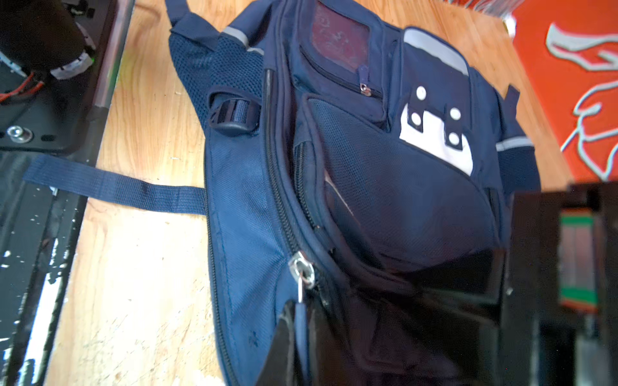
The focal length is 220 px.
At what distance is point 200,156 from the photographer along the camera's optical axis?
0.231m

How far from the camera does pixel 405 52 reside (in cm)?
28.5

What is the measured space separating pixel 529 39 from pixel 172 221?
769mm

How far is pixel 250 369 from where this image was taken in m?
0.147

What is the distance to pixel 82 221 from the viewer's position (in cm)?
18.9

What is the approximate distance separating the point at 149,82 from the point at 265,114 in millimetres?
180

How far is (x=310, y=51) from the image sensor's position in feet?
0.810

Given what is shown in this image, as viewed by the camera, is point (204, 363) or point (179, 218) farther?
point (179, 218)

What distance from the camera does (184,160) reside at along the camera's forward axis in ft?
0.742

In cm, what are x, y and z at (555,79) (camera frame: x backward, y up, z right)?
(-44.2, 20.3, 52.0)

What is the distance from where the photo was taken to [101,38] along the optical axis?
236 millimetres

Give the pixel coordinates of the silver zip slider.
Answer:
(303, 269)

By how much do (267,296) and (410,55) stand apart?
0.320 meters

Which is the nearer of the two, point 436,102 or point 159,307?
point 159,307

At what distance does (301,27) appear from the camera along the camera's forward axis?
24.7cm

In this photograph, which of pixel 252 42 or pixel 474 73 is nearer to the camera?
pixel 252 42

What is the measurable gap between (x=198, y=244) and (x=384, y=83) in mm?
276

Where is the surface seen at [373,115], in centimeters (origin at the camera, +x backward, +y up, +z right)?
(-25.3, 7.7, 8.4)
